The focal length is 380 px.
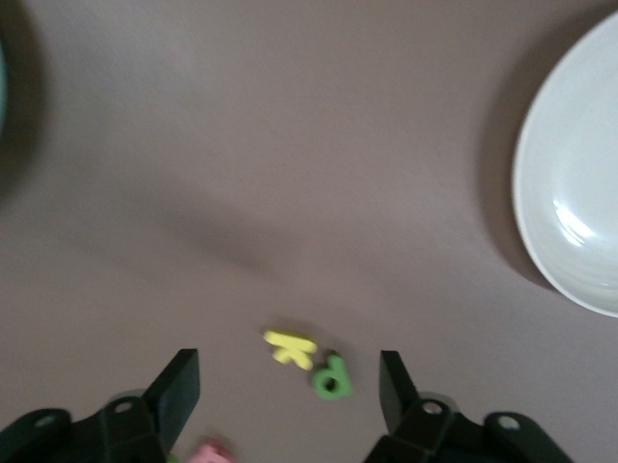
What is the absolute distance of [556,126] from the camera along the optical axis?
233 millimetres

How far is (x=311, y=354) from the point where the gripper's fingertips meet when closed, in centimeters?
10.8

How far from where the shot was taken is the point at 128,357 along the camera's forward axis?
263mm

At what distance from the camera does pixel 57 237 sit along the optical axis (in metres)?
0.243

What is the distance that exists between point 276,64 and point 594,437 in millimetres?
368

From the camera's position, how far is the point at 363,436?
0.285 meters

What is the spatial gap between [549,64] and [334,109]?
141 mm

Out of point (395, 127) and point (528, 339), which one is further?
point (528, 339)

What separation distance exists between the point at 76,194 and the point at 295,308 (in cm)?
16.1

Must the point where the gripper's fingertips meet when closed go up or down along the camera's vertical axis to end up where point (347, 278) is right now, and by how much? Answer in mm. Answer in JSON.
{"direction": "up", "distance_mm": 33}

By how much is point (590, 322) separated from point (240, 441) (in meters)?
0.276

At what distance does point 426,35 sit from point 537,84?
0.260ft

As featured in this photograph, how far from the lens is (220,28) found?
22.3 cm

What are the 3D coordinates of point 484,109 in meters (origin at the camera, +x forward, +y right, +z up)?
(0.240, 0.111, 0.081)

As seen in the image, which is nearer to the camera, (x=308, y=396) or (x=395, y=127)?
(x=395, y=127)

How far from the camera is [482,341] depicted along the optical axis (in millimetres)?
274

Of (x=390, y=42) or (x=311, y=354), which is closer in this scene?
(x=390, y=42)

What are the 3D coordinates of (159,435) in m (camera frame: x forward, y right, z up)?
(0.113, -0.047, -0.061)

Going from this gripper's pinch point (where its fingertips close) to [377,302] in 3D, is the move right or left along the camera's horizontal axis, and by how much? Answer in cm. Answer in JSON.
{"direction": "right", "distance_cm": 5.6}

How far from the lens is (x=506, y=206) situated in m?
0.254

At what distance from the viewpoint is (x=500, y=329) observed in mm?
272

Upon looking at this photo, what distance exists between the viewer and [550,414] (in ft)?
0.949

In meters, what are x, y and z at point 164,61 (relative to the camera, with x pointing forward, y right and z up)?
(0.225, -0.089, 0.106)

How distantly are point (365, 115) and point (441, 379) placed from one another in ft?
0.653

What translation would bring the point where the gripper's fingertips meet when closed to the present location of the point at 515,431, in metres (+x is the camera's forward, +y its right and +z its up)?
(-0.067, 0.063, 0.011)
